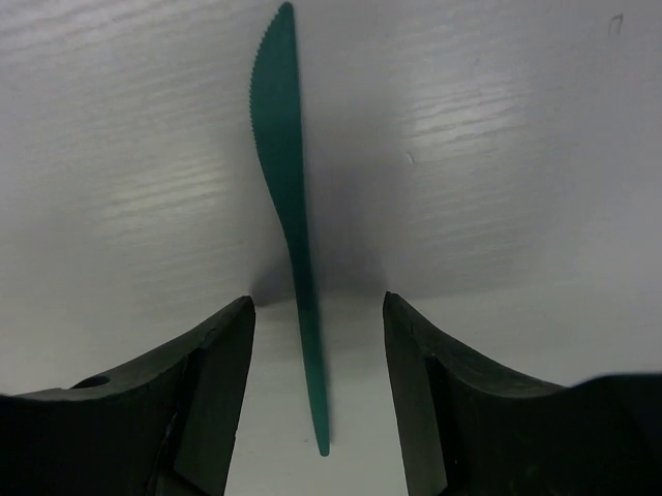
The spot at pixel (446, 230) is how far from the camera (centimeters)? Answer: 14.0 centimeters
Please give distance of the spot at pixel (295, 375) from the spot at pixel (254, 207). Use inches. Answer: 3.2 inches
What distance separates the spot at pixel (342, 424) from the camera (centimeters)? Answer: 19.6 centimeters
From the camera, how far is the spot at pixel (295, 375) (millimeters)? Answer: 177 millimeters
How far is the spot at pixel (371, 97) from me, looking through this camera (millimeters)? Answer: 115 millimeters
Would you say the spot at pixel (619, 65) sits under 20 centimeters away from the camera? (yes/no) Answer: Yes
